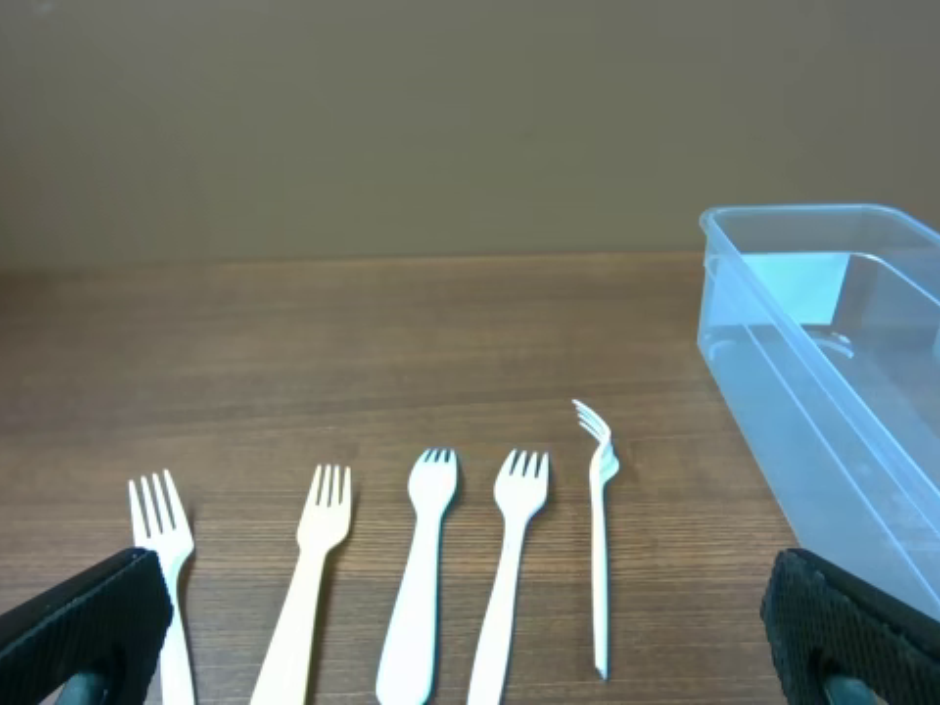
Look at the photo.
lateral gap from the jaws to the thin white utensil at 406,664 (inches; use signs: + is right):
-1
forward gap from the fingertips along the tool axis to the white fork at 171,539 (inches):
7
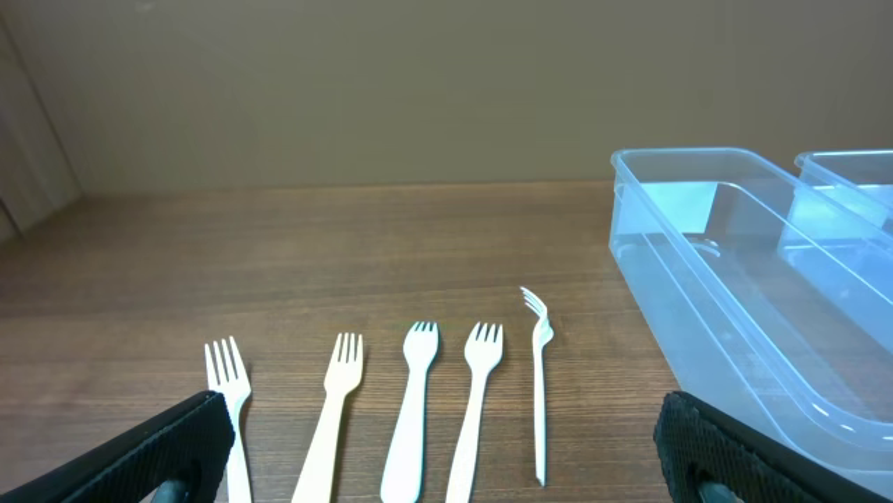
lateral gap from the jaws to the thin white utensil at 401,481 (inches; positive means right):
-1
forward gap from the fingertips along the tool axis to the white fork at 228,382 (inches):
7
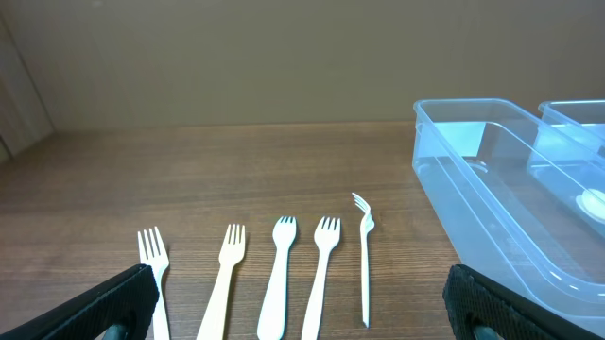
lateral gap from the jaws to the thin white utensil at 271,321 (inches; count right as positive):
-1
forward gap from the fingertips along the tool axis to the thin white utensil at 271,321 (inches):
4
